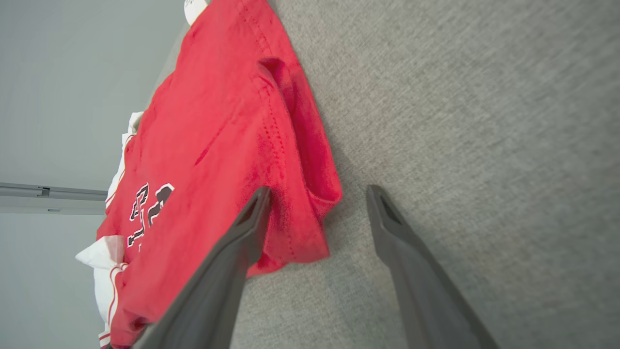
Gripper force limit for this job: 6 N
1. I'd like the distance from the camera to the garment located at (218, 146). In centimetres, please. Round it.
Roughly 15 centimetres
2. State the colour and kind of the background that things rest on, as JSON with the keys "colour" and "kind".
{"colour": "grey", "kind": "plain flat surface"}
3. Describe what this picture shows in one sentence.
A red garment with white parts and dark lettering lies partly folded on a plain grey surface, with two dark gripper fingers in the foreground.
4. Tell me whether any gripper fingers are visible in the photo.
Yes, two are visible.
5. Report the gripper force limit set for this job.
6 N
